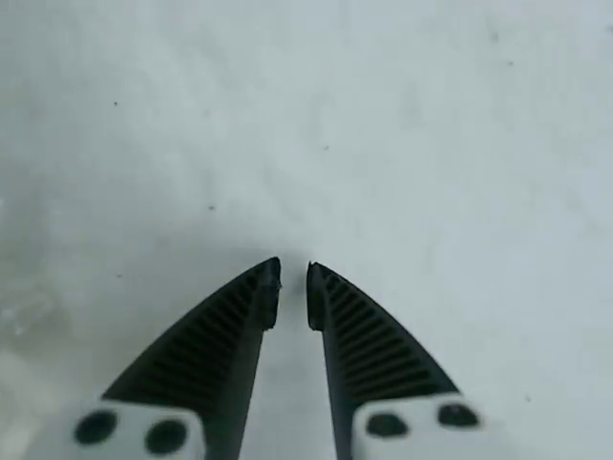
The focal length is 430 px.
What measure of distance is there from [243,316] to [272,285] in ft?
0.049

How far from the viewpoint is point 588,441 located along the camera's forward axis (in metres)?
0.171

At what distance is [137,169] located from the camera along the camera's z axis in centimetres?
14.3

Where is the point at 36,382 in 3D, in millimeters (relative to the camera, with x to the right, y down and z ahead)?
(-98, 54, 152)

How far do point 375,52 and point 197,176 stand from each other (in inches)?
2.83

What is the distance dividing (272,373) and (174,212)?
67mm

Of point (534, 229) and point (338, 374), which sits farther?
point (534, 229)

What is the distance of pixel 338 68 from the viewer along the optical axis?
14.2 cm

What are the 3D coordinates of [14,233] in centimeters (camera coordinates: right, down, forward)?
(-9.9, 0.1, 14.3)

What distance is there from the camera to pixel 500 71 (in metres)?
0.145

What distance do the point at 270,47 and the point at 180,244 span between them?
0.072 m

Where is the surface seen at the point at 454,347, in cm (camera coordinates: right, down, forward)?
(5.1, 4.3, 16.0)

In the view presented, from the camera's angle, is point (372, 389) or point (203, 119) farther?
point (203, 119)

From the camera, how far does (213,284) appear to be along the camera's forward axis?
149mm

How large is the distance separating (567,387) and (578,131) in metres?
0.096

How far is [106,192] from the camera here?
14.3 cm

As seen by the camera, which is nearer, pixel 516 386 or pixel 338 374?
pixel 338 374

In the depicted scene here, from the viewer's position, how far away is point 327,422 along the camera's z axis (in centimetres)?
16.0

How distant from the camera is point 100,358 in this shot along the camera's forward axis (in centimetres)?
15.2

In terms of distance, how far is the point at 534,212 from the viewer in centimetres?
15.4

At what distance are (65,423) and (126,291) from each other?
7.9 cm
